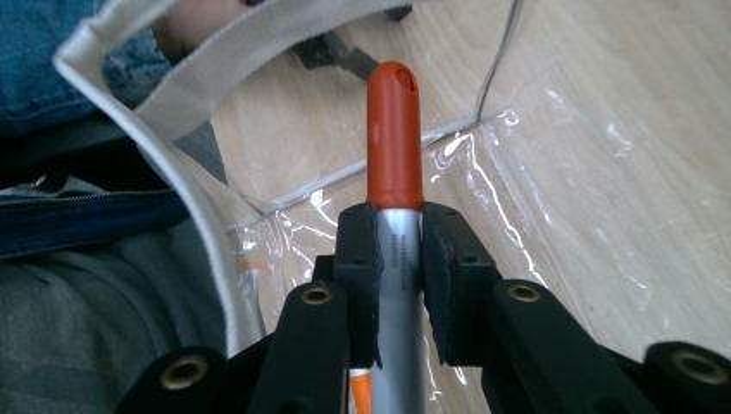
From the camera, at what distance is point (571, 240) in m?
0.279

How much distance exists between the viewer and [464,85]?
12.79 inches

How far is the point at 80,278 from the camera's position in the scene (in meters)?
0.296

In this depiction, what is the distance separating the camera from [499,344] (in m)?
0.072

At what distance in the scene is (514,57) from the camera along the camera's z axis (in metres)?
0.326

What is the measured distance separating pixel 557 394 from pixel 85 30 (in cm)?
14.8

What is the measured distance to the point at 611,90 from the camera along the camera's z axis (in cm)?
30.6

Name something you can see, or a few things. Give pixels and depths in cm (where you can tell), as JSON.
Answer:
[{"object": "pouch", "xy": [171, 147]}, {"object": "red cap", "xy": [395, 130], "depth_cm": 12.5}]

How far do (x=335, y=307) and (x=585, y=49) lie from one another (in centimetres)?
35.3

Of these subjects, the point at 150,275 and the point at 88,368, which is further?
the point at 150,275

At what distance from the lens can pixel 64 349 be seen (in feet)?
0.837

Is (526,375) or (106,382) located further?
(106,382)

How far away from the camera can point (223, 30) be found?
15.8cm

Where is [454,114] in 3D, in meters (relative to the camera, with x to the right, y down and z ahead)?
(0.076, -0.078, 0.319)

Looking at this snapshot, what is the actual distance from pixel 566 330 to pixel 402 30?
342 millimetres

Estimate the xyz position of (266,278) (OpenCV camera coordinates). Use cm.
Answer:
(-7.8, 5.7, 29.8)

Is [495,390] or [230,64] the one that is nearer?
[495,390]

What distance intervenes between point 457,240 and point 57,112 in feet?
1.324
